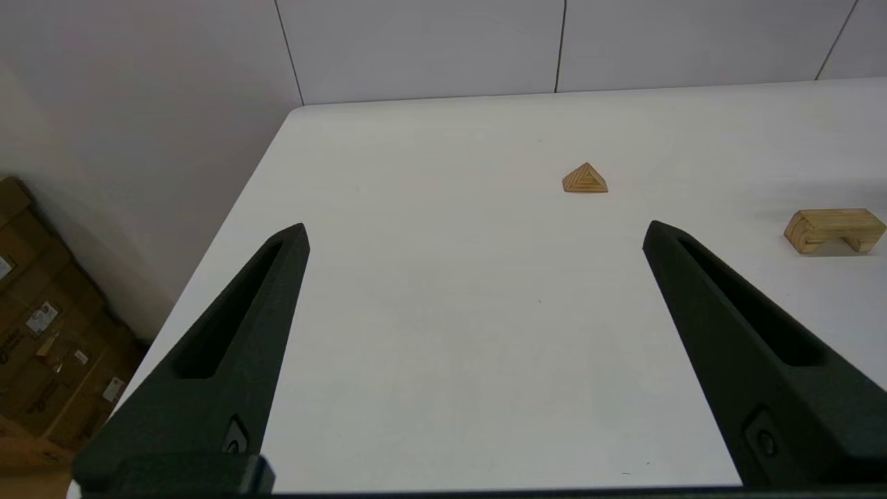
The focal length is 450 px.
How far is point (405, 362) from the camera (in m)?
0.338
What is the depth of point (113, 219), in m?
0.931
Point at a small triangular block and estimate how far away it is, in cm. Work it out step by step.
Position in the image: (583, 181)
Endpoints: (564, 177), (602, 177)
Apparent size = 602 − 564 = 38 px
Real size ≈ 4.1 cm
Distance = focal length × real size / apparent size = 450 × 4.1 / 38 = 48.6 cm
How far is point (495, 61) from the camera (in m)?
0.663
